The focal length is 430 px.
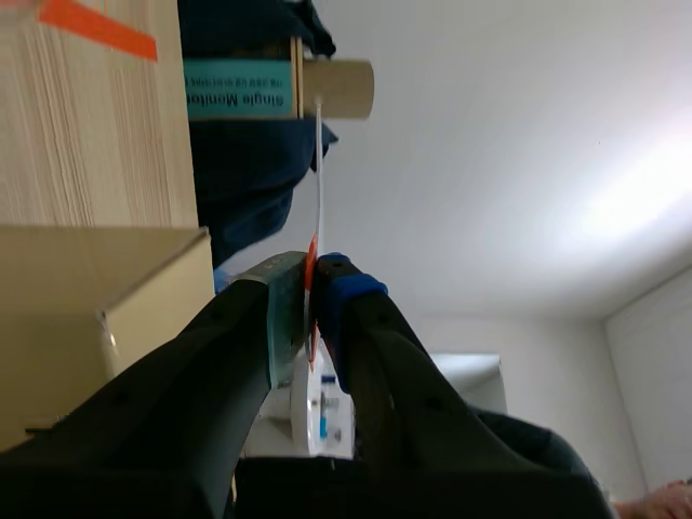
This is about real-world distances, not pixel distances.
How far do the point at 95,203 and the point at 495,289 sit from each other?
213.4cm

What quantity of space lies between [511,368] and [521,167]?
5.133ft

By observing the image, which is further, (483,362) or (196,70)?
(483,362)

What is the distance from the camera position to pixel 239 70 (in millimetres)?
505

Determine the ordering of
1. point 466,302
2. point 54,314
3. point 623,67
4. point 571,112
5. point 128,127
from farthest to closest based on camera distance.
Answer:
point 466,302
point 571,112
point 623,67
point 128,127
point 54,314

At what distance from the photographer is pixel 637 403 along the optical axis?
2252 millimetres

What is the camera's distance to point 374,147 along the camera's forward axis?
1283 millimetres

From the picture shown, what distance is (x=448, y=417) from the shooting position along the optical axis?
0.063 m

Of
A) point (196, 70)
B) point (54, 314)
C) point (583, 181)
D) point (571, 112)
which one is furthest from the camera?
point (583, 181)

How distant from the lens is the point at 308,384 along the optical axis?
2162 mm

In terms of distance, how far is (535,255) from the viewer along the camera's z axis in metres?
1.845

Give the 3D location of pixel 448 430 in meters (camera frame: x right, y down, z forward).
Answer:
(0.014, 0.025, 0.061)

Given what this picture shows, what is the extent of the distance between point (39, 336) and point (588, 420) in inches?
110.22

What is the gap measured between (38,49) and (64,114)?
0.118 feet

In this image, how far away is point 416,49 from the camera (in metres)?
0.974

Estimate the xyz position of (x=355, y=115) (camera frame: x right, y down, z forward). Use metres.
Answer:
(0.003, -0.196, 0.585)

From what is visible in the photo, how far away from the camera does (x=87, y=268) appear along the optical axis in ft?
0.523

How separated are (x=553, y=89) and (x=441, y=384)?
46.95 inches

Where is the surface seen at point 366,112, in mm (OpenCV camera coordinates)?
(18, -199, 583)

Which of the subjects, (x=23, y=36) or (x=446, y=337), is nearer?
(x=23, y=36)

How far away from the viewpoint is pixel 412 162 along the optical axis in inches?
52.74

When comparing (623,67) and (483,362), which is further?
(483,362)

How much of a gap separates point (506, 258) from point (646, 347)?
0.985 m
